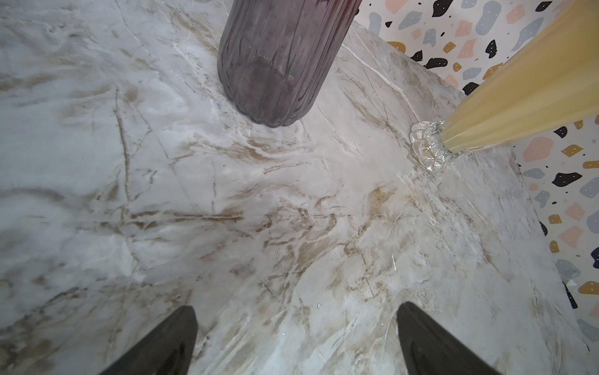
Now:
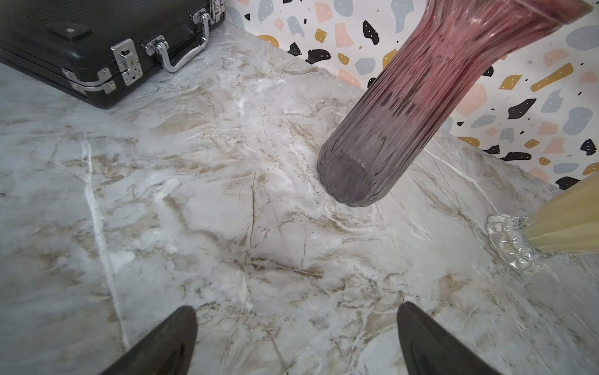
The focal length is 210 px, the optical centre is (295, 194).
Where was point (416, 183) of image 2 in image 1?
[345, 94]
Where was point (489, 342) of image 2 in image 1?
[410, 241]
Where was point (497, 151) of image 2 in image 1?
[420, 58]
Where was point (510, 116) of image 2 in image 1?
[434, 13]
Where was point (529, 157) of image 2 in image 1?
[445, 63]
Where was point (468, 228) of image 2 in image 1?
[394, 139]
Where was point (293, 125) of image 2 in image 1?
[176, 12]
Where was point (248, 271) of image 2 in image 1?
[129, 233]
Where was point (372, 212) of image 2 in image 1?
[299, 132]
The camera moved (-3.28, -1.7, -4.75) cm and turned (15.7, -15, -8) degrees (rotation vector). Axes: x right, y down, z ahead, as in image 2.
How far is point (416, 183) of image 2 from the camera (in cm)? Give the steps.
In image 1: (345, 94)
Lens distortion: small, but non-square pixels can throw off triangulation
Depth ≈ 33.8 cm
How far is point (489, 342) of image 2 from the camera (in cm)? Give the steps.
In image 1: (410, 241)
Lens distortion: small, but non-square pixels can throw off triangulation
Depth ≈ 24.1 cm
